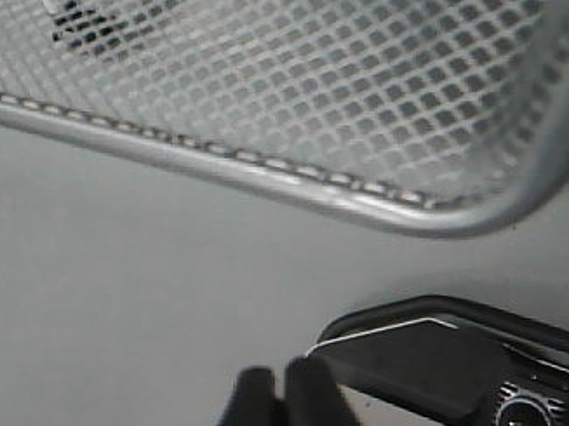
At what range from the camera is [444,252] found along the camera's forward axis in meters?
1.030

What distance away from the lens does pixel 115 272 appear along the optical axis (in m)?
1.211

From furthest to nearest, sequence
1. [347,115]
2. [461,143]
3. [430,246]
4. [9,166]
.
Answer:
[9,166], [430,246], [347,115], [461,143]

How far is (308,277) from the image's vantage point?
109.6 centimetres

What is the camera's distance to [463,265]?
102.0cm

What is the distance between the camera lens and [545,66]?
0.115 meters

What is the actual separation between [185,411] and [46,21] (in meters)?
0.974

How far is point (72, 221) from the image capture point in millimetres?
1243

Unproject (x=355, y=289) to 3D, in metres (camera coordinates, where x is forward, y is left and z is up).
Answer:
(1.072, -0.089, -0.095)

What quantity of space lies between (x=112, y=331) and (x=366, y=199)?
3.691 ft

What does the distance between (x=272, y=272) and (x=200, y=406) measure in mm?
216

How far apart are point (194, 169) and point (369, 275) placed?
92.0 cm

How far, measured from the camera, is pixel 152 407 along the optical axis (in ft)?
3.918

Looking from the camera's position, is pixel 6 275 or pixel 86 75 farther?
pixel 6 275

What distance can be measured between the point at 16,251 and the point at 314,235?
488mm

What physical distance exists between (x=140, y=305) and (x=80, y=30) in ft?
3.197

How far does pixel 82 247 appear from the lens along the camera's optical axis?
4.055 ft

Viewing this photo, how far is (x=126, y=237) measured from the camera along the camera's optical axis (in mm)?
1203

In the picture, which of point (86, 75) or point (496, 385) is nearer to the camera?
point (86, 75)

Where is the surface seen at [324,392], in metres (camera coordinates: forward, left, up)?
(0.104, -0.005, -0.022)

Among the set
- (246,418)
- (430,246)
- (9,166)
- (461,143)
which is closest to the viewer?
(246,418)

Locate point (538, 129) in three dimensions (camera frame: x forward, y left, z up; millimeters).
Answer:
(115, -34, 11)

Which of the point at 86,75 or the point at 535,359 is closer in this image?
the point at 86,75
